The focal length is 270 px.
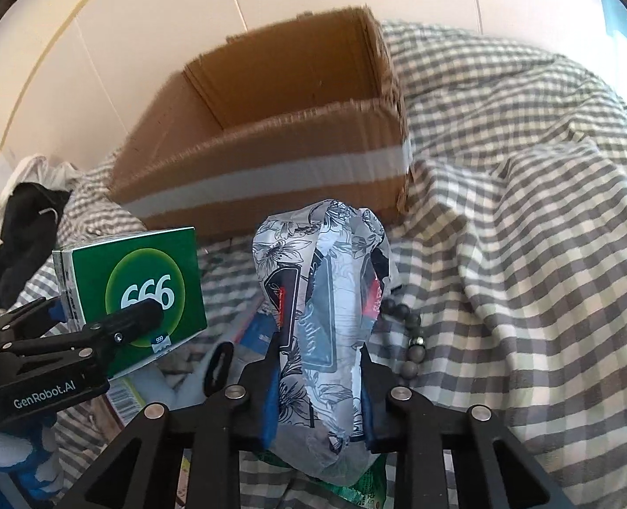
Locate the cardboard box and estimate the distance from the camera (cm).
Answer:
(273,152), 16.5 cm

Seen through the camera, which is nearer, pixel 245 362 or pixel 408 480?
pixel 408 480

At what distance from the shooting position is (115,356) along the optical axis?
0.380 ft

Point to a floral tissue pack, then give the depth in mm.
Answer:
(322, 323), 95 mm

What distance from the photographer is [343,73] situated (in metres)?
0.302

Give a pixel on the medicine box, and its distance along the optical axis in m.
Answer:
(138, 284), 0.136 m

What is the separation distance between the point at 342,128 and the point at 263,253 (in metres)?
0.086

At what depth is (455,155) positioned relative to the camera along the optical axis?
26.4cm

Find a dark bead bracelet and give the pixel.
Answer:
(410, 328)

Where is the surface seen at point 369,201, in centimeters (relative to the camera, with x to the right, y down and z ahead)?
(4.5, -4.3, 21.0)

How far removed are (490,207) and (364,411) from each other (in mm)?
217

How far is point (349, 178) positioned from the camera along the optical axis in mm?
185

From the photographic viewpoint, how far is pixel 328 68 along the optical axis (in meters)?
0.298

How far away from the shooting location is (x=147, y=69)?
0.394 meters

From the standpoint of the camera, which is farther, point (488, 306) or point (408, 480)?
point (488, 306)

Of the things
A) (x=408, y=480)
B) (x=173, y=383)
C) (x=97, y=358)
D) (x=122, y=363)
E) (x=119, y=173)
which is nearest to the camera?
(x=408, y=480)

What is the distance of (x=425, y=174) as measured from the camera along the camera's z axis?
0.763 feet

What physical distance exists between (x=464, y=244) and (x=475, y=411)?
14.2 centimetres

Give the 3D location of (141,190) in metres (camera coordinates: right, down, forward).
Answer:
(-0.151, -0.058, 0.198)

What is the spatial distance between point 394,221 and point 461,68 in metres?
0.238

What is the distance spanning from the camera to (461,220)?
0.613 ft
